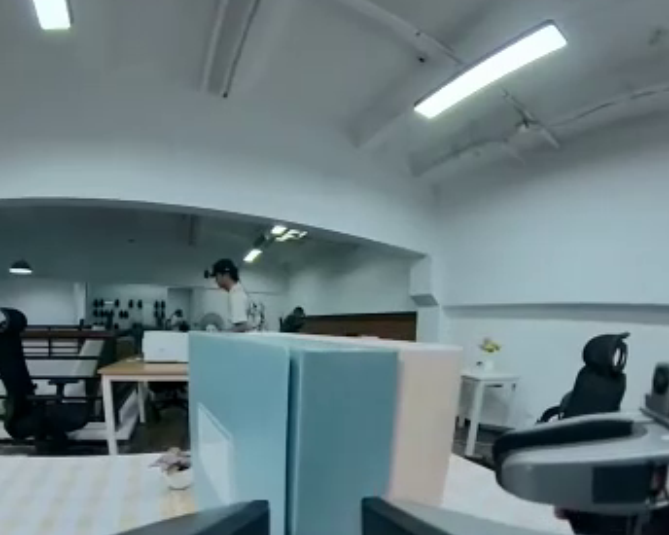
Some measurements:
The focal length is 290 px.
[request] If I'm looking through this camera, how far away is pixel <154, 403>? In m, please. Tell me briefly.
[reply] The distance between the lens and pixel <154, 403> is 2.86 m.
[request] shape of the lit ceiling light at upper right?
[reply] Long, thin rectangle
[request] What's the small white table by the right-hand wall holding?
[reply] A vase or pot of yellow flowers is on it.
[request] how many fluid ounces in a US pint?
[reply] There are 16 US fluid ounces in a US pint.
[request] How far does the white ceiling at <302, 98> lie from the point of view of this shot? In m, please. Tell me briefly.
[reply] The white ceiling at <302, 98> sits 3.00 m from the camera.
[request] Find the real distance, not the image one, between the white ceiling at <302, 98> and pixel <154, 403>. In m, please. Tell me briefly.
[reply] Going straight from the white ceiling at <302, 98> to pixel <154, 403> covers 3.78 m.
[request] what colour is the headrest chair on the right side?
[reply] Black
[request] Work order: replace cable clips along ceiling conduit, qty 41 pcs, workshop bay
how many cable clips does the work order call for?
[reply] It calls for 41 pcs of cable clips.
